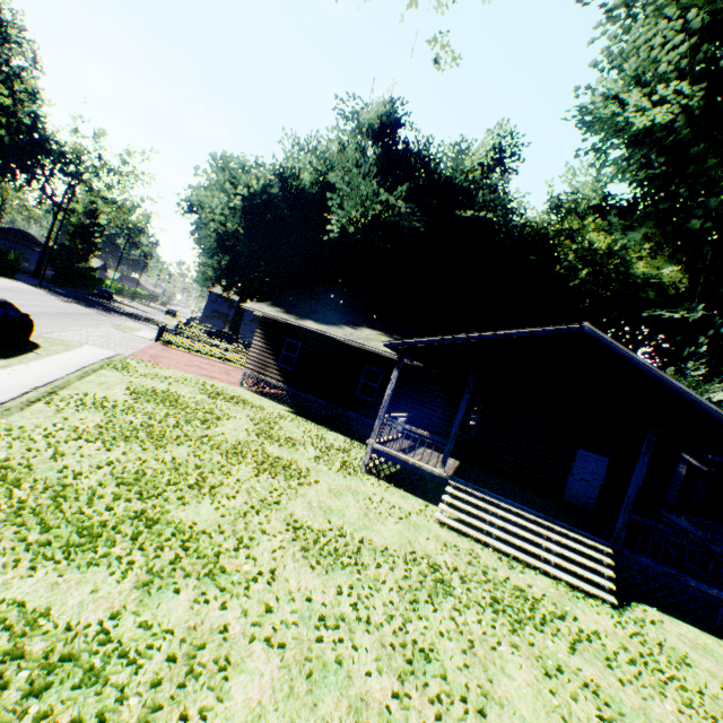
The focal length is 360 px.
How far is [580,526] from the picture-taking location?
1112cm

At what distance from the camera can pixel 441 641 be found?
539 cm

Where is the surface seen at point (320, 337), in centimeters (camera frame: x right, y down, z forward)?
(-223, -131, 1952)

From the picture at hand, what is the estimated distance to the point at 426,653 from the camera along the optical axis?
16.3ft

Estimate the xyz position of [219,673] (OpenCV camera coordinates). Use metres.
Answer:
(-1.47, 3.23, 3.74)

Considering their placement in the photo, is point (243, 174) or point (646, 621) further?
point (243, 174)

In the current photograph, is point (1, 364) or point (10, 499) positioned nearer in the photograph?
point (10, 499)

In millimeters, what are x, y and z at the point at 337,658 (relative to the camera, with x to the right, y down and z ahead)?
(-294, 3589, 4375)

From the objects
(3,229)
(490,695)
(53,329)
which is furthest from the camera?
(3,229)

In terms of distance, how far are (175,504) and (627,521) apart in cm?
1130

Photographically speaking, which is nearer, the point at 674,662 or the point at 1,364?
the point at 674,662

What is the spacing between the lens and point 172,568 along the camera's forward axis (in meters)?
4.91

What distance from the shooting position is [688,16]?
56.7 feet

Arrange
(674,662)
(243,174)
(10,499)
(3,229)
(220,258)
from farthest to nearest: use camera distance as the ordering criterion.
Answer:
(3,229)
(220,258)
(243,174)
(674,662)
(10,499)

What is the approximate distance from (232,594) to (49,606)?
194cm

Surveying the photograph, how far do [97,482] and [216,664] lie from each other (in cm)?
418

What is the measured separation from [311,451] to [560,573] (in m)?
8.12

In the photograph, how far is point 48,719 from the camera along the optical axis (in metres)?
2.89

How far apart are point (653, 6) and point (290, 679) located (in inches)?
1107

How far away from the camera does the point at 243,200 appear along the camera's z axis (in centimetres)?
2381

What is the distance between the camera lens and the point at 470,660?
520 centimetres

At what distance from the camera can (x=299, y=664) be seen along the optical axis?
417cm

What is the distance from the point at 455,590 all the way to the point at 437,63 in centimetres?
1136
